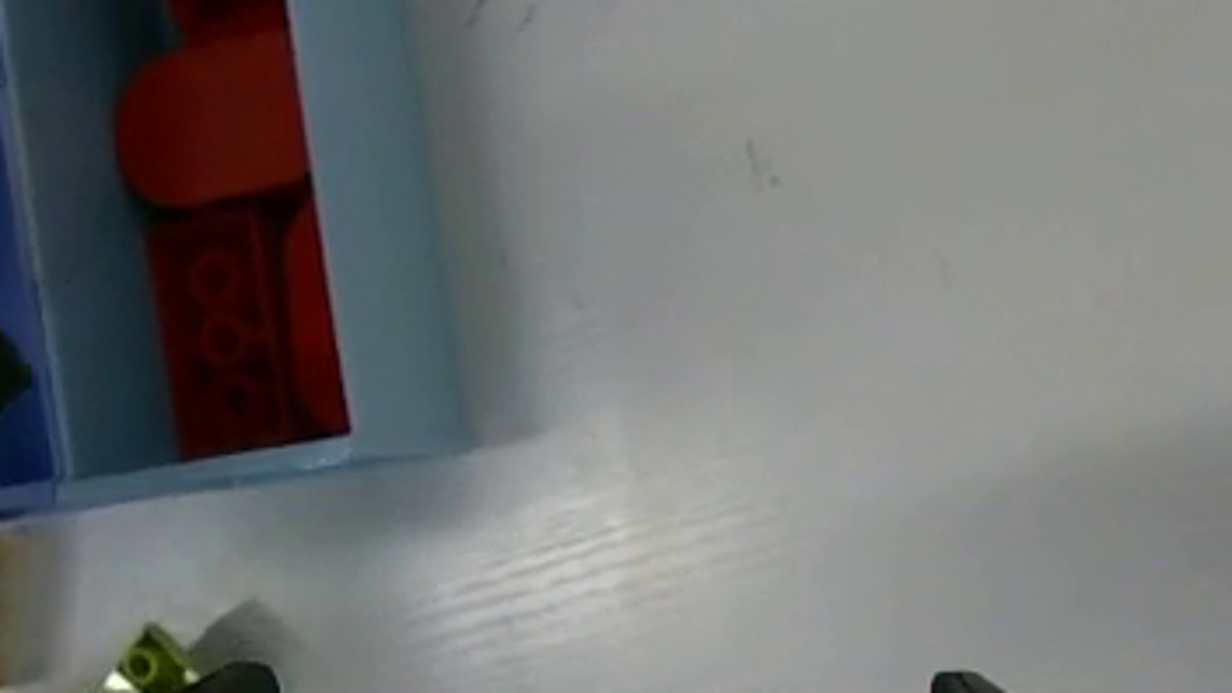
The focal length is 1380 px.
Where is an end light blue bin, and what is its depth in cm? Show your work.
Position in the image: (78, 8)
Endpoints: (10, 128), (412, 70)
Span in the image = sqrt((412 - 10)^2 + (128 - 70)^2) = 406 px
Physical span ≈ 9.7 cm
Distance from the camera = focal length * physical span / span in the image = 1380 * 9.7 / 406 = 33.0 cm
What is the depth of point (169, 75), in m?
0.339
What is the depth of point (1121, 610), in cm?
33.2
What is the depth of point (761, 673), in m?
0.351
